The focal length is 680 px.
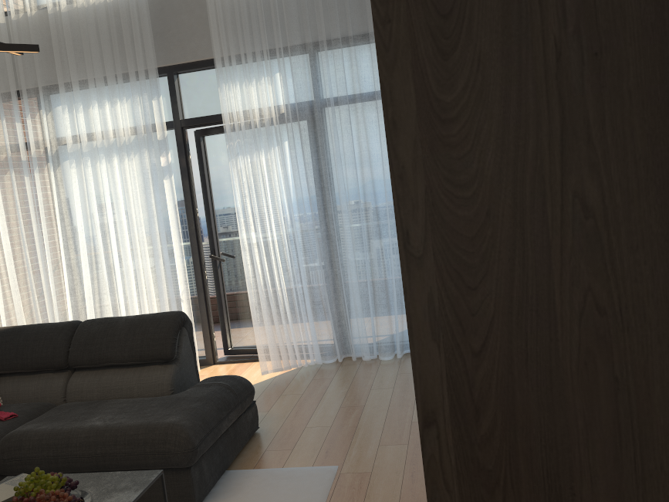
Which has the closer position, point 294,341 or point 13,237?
point 294,341

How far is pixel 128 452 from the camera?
10.0 feet

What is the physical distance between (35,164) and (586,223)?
5582 mm

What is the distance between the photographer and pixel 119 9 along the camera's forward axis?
541 centimetres

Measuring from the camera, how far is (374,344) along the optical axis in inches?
208

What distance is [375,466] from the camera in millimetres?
3354

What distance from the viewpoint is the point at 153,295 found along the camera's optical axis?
556 cm

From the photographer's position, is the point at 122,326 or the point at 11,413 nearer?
the point at 11,413

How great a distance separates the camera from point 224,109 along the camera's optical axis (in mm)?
5202

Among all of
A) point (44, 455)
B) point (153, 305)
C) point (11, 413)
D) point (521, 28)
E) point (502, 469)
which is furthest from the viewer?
point (153, 305)

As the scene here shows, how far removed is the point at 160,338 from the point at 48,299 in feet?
7.64

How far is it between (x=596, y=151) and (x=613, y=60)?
0.10 m

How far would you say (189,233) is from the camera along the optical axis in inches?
223

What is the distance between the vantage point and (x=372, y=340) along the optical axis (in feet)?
17.3

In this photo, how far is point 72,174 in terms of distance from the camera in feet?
18.1

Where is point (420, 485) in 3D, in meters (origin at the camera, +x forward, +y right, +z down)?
(3.10, 0.38, 1.05)

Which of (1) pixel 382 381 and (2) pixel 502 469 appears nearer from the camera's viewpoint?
(2) pixel 502 469

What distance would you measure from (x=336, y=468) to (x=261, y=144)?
2.67 metres

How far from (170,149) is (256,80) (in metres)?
1.03

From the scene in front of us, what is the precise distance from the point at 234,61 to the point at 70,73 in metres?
1.37

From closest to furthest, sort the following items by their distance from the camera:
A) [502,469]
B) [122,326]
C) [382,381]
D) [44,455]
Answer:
1. [502,469]
2. [44,455]
3. [122,326]
4. [382,381]

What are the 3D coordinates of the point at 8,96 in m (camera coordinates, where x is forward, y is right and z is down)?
(5.63, -2.71, -1.29)

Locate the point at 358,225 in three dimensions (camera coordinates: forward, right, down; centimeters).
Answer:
(520, 18, -20)
